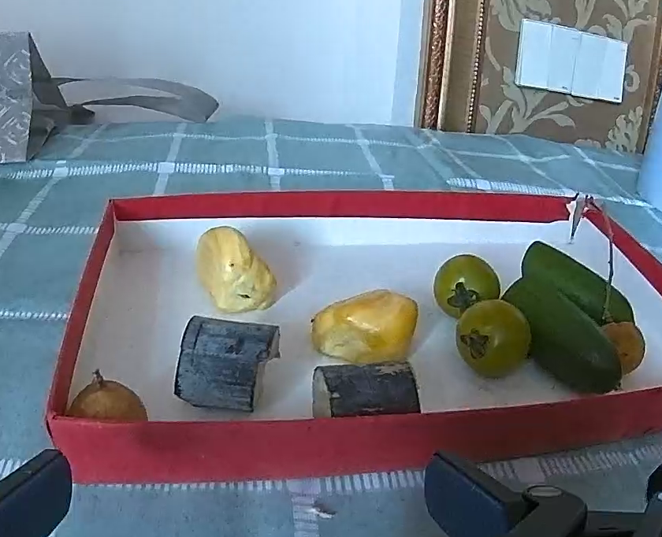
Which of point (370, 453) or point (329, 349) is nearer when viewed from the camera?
point (370, 453)

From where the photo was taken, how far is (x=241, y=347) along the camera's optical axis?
0.695ft

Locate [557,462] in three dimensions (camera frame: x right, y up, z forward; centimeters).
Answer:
(9.6, -7.8, 22.3)

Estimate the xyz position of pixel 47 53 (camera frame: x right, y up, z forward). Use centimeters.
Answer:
(-37.2, 30.0, 69.6)

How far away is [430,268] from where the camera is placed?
0.35 metres

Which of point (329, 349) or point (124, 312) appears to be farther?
point (124, 312)

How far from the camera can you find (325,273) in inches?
12.95

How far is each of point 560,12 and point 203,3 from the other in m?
0.47

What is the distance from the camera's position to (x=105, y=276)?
11.29 inches

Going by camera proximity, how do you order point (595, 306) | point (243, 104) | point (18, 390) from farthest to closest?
point (243, 104), point (595, 306), point (18, 390)

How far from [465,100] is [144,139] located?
405 mm

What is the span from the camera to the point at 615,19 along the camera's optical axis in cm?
70.0

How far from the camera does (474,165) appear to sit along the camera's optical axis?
55.7 cm

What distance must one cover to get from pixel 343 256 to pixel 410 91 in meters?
0.46

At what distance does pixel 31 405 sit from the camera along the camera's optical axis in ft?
0.72

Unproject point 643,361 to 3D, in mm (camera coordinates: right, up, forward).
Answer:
(172, -46, 286)

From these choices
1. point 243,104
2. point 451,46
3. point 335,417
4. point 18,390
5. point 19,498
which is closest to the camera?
point 19,498

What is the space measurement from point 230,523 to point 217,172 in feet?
1.09

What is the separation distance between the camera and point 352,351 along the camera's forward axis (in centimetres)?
25.4

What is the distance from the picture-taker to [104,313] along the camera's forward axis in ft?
0.89

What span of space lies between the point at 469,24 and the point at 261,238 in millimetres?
484

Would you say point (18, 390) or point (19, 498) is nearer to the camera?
point (19, 498)

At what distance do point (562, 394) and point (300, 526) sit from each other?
0.14 m
